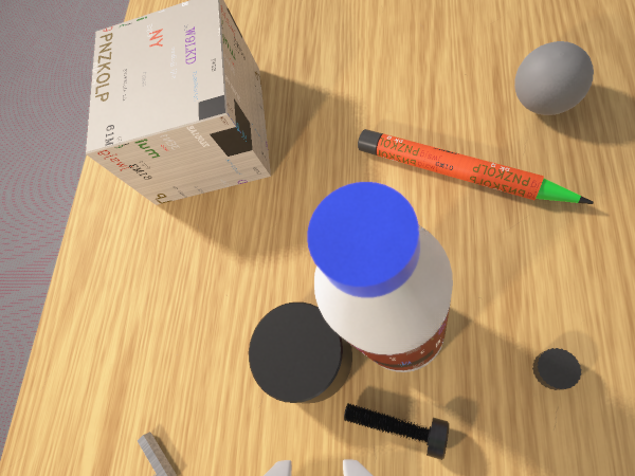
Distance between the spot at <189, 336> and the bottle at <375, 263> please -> 213 millimetres.
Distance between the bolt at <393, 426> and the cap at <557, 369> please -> 89 millimetres.
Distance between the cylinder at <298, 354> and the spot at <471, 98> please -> 208 millimetres.
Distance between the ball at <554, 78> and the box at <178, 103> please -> 220 millimetres.
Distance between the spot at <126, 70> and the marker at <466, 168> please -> 226 millimetres.
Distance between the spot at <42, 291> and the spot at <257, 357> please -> 1355 millimetres.
